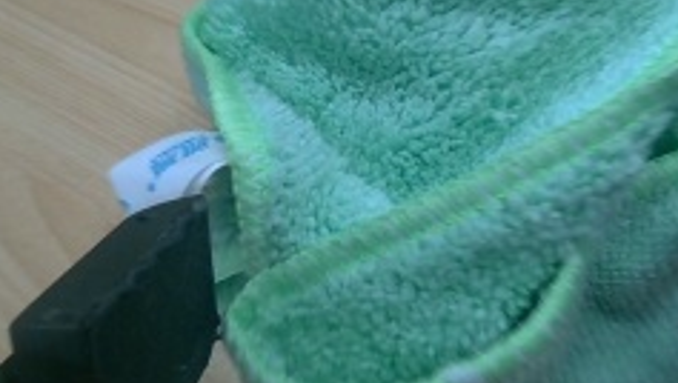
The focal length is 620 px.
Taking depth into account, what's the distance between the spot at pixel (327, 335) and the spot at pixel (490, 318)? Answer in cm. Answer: 2.6 centimetres
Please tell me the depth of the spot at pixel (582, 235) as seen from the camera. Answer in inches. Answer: 3.8 inches
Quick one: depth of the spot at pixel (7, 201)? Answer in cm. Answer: 17.6 centimetres
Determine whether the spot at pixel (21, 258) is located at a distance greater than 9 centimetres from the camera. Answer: yep
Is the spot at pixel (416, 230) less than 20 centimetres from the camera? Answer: yep
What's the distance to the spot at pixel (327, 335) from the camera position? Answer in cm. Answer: 10.0 centimetres
